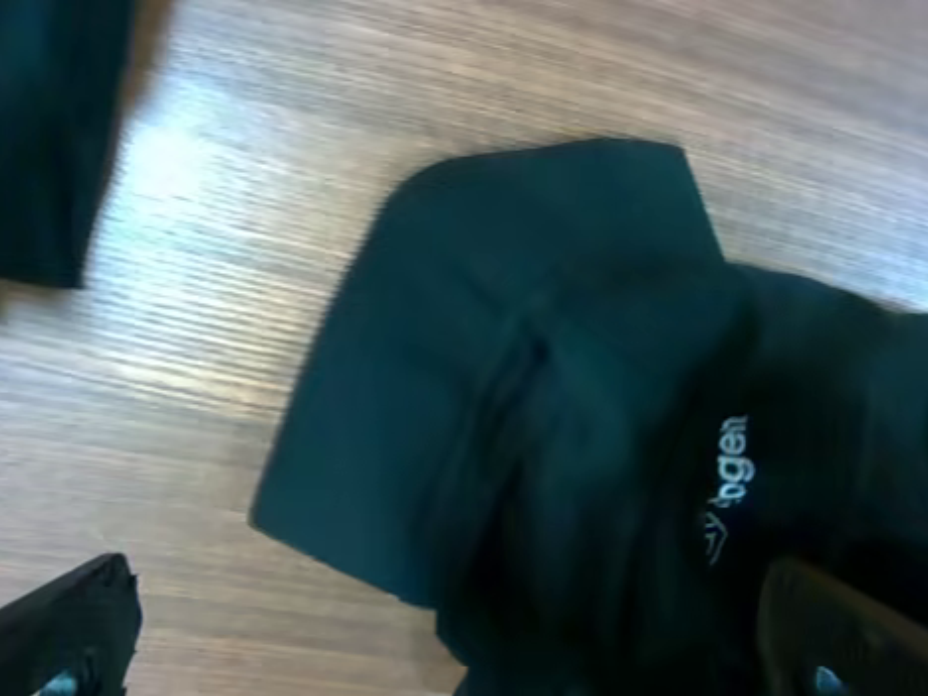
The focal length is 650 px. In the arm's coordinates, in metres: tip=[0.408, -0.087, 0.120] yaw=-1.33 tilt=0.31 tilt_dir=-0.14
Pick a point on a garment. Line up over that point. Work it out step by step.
Garment: pixel (607, 415)
Where the gripper would land: (407, 395)
Error right in the image: about 0.065 m
Error up in the image: about -0.004 m
Image right, in the arm's axes = (cos(yaw), sin(yaw)) = (cos(-1.33), sin(-1.33)) = (0.238, -0.971)
Image up, in the arm's axes = (-sin(yaw), cos(yaw)) = (0.971, 0.238)
Move = error right * image right + error up * image up = 0.065 * (0.238, -0.971) + (-0.004) * (0.971, 0.238) = (0.012, -0.064) m
Goal = tip + move = (0.408, -0.087) + (0.012, -0.064) = (0.420, -0.151) m
Length of the move = sqrt(0.012^2 + (-0.064)^2) = 0.065 m
Lined up already (within 0.02 m)? 0.065 >= 0.02, so no
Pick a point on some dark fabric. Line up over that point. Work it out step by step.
Dark fabric: pixel (4, 92)
Where the gripper would land: (407, 395)
Error right in the image: about -0.102 m
Error up in the image: about 0.088 m
Image right, in the arm's axes = (cos(yaw), sin(yaw)) = (cos(-1.33), sin(-1.33)) = (0.238, -0.971)
Image up, in the arm's axes = (-sin(yaw), cos(yaw)) = (0.971, 0.238)
Move = error right * image right + error up * image up = -0.102 * (0.238, -0.971) + 0.088 * (0.971, 0.238) = (0.061, 0.120) m
Goal = tip + move = (0.408, -0.087) + (0.061, 0.120) = (0.469, 0.033) m
Length of the move = sqrt(0.061^2 + 0.120^2) = 0.135 m
Lined up already (within 0.02 m)? 0.135 >= 0.02, so no
